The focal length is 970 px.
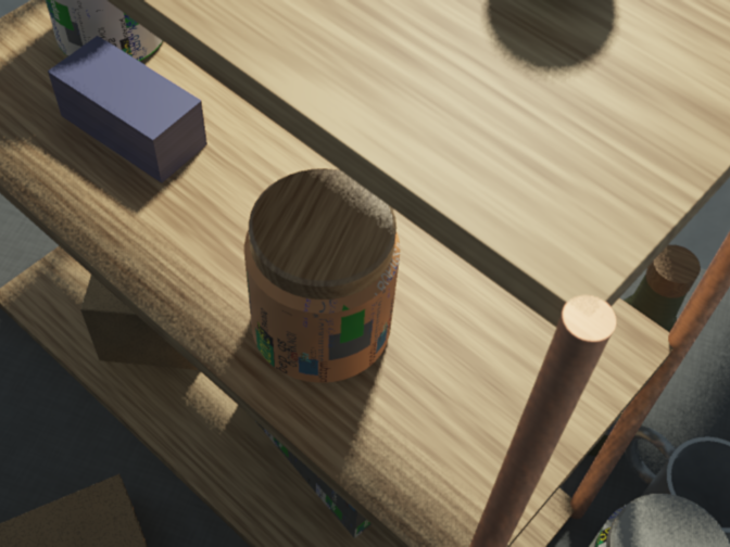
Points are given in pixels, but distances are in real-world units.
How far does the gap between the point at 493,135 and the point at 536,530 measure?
0.518 m

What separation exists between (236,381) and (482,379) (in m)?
0.133

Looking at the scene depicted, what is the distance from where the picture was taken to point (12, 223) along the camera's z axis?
89.7 centimetres

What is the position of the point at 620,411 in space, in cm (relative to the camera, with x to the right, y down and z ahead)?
(13.8, 7.4, 52.2)

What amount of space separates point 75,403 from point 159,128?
32.2 centimetres

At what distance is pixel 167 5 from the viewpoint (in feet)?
1.029

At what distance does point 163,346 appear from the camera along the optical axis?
0.776m

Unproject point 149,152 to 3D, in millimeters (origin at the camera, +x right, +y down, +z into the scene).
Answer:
(-128, -72, 575)

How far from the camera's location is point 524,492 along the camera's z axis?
33.4 centimetres

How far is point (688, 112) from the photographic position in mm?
297

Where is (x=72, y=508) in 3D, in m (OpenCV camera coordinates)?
(-0.212, 0.170, 0.702)

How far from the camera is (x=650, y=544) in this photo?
0.620 m

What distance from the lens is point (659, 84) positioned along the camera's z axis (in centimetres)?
30.3

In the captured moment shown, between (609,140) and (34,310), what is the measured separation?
0.651 meters

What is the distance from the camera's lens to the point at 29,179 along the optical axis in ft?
1.937

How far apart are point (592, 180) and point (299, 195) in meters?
0.215

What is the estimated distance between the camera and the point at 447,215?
0.270m
